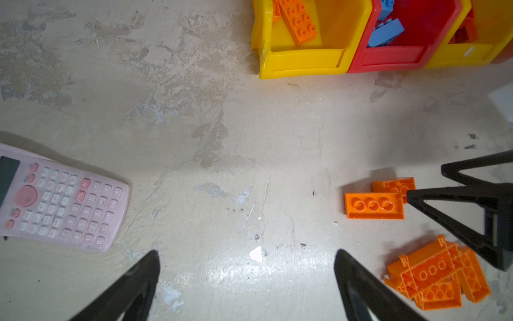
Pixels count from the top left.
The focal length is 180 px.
[request] If the arm carries something sideways from the orange brick at (366, 205) to the pink calculator, which direction does it move across the picture, right or left?
[reply] left
[request] If the gripper moved left, as seen from its wrist camera, would that carry it toward the pink calculator?
[reply] yes
[request] Which way should the wrist camera pan, left or right, to push the yellow bin at (339, 18) out of the image soonest?
[reply] left
